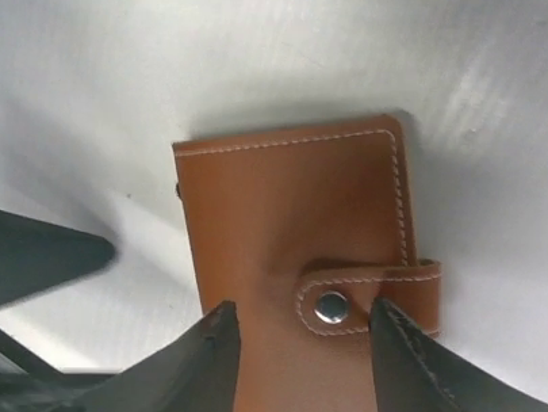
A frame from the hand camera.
> The wallet at pixel column 282, row 236 and the snap at pixel column 332, row 309: distance? [mm]
Looks like 27mm.
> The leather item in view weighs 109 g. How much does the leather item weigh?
109 g
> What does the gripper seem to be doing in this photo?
Grasping or releasing a wallet
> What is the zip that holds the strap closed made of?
It's not a zip; it's a round metal snap
> From this vantage point, how far off is the spot at pixel column 173, row 232? [mm]
Roughly 206mm from the viewpoint.
> Find the distance between the spot at pixel column 173, row 232 and the spot at pixel column 432, row 156. [mm]
Roughly 102mm.
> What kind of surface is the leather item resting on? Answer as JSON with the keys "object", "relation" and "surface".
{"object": "wallet", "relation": "on", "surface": "shiny grey surface"}
